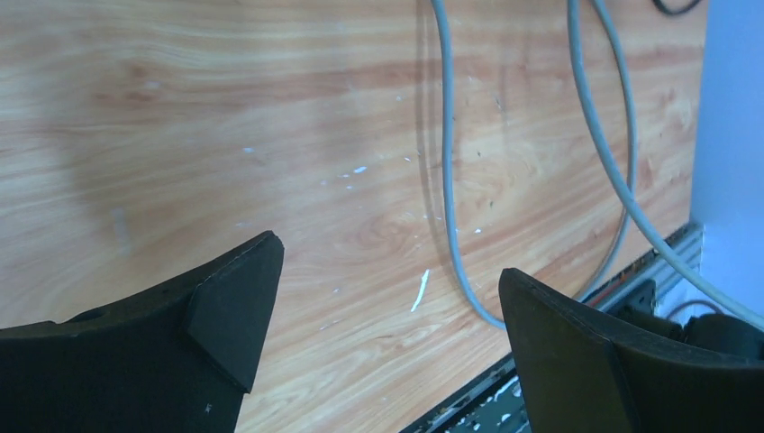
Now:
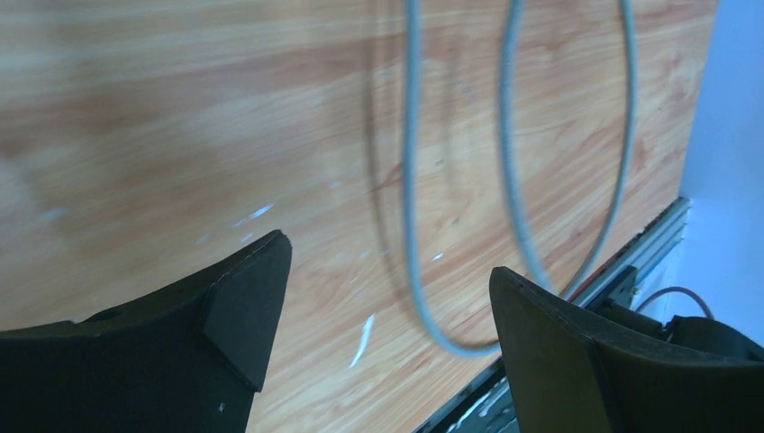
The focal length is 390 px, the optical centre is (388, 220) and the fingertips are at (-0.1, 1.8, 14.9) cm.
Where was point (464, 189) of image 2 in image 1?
[498, 178]
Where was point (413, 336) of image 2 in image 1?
[458, 297]
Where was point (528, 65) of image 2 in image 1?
[543, 88]
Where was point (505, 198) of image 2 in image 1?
[531, 192]
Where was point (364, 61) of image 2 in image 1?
[414, 74]
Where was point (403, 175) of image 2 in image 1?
[443, 163]
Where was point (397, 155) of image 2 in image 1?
[442, 146]
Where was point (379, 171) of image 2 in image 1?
[435, 154]
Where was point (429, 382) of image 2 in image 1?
[471, 344]
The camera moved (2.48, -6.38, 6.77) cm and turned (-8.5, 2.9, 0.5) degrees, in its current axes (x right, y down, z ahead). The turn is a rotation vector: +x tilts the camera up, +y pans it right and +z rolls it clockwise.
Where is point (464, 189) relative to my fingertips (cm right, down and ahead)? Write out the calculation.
In image 1: (498, 178)
Lens distortion: small
With the camera's turn undone = (498, 178) rotated by (8.5, -2.9, -0.5) degrees = (479, 118)
Shift in y = 118 - 189 = -71 px
Pixels from centre = 118 - 220 = -102 px
Depth = (focal length * move down - pixels from centre * move ahead) / shift = (390 * (-6.38) - (-102) * 6.77) / (-71) = (-2488.2 - (-690.54)) / (-71) = -1797.66 / (-71) = 25.3 cm
Right of the camera = (x - centre x) * depth / focal length = (464 - 388) * 25.3 / 390 = 4.9 cm
Down from the camera = (y - centre y) * depth / focal length = (189 - 220) * 25.3 / 390 = -2.0 cm
From the fingertips = (right, down, depth) - fingertips = (4.9, -2.0, 25.3) - (-0.1, 1.8, 14.9) = (5.0, -3.8, 10.4) cm
Between the fingers? no
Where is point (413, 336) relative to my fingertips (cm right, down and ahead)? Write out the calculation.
In image 1: (458, 297)
Lens distortion: small
With the camera's turn undone = (458, 297) rotated by (8.5, -2.9, -0.5) degrees = (437, 237)
Shift in y = 237 - 336 = -99 px
Pixels from centre = 237 - 220 = 17 px
Depth = (focal length * move down - pixels from centre * move ahead) / shift = (390 * (-6.38) - 17 * 6.77) / (-99) = (-2488.2 - 115.09) / (-99) = -2603.29 / (-99) = 26.3 cm
Right of the camera = (x - centre x) * depth / focal length = (413 - 388) * 26.3 / 390 = 1.7 cm
Down from the camera = (y - centre y) * depth / focal length = (336 - 220) * 26.3 / 390 = 7.8 cm
From the fingertips = (right, down, depth) - fingertips = (1.7, 7.8, 26.3) - (-0.1, 1.8, 14.9) = (1.8, 6.0, 11.4) cm
Between the fingers? no
